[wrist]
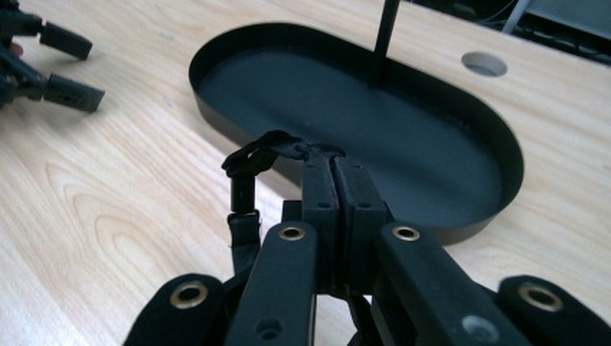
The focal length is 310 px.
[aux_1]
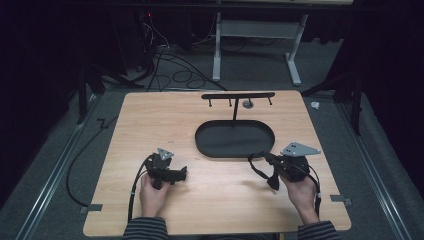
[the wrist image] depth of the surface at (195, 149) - 26.2 centimetres.
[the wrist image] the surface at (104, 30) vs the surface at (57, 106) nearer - The surface at (57, 106).
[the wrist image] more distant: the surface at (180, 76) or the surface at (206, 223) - The surface at (180, 76).
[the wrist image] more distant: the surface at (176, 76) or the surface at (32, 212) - The surface at (176, 76).
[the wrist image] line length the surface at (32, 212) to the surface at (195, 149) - 12.1 centimetres.
